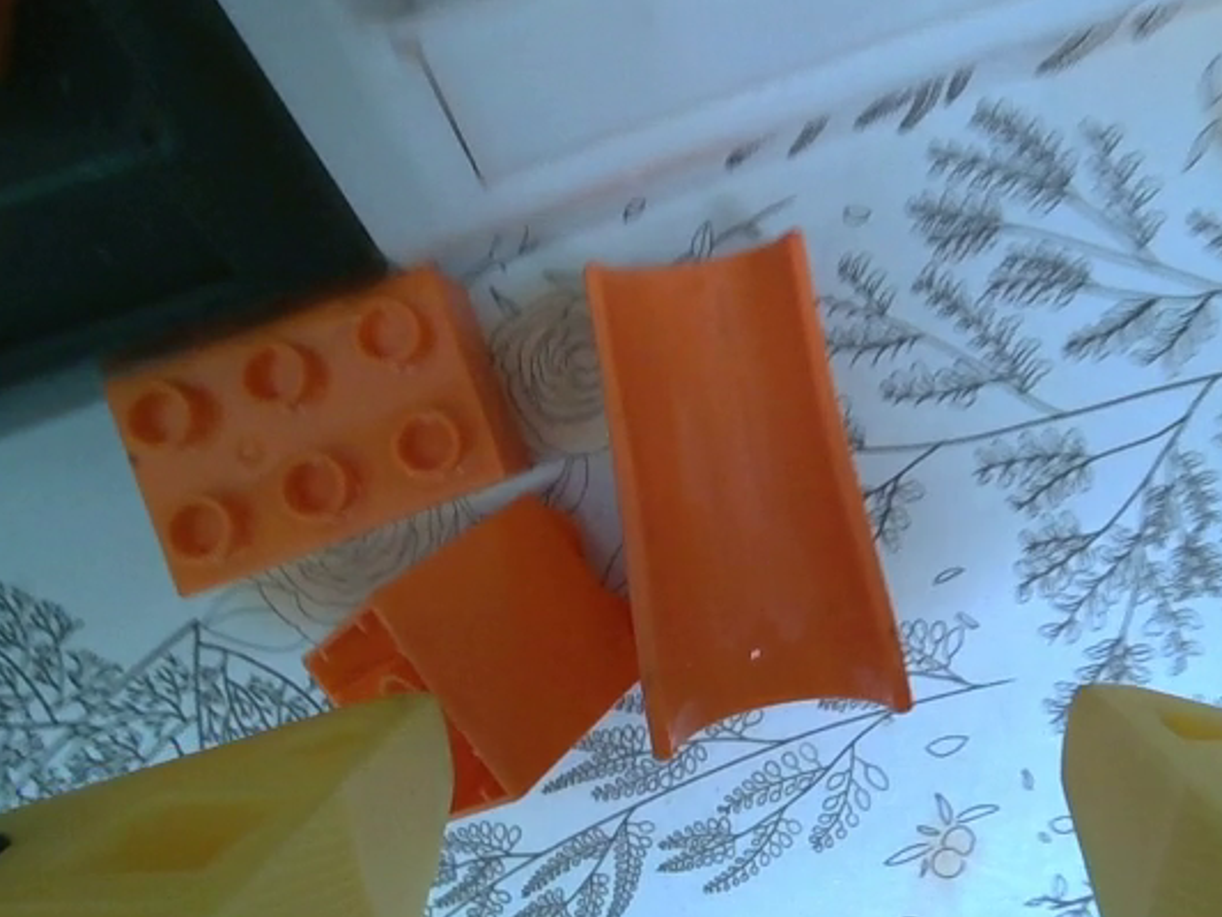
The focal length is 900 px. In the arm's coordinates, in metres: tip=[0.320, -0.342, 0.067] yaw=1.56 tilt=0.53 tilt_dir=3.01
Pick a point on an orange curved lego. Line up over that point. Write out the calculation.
Orange curved lego: at (761, 607)
Spot straight below the gripper: (746, 686)
Gap right in the image ≈ 0.003 m
Gap up in the image ≈ 0.010 m
Image right, in the arm's axes = (cos(yaw), sin(yaw)) = (cos(1.56), sin(1.56)) = (0.011, 1.000)
Image up, in the arm's axes = (-sin(yaw), cos(yaw)) = (-1.000, 0.011)
Move = gap right · image right + gap up · image up = 0.003 · (0.011, 1.000) + 0.010 · (-1.000, 0.011) = (-0.010, 0.003) m
Target = tip + move = (0.320, -0.342) + (-0.010, 0.003) = (0.310, -0.339) m
Distance to move = √((-0.010)² + 0.003²) = 0.010 m
Already lined up (within 0.02 m)? 0.010 < 0.02, so yes
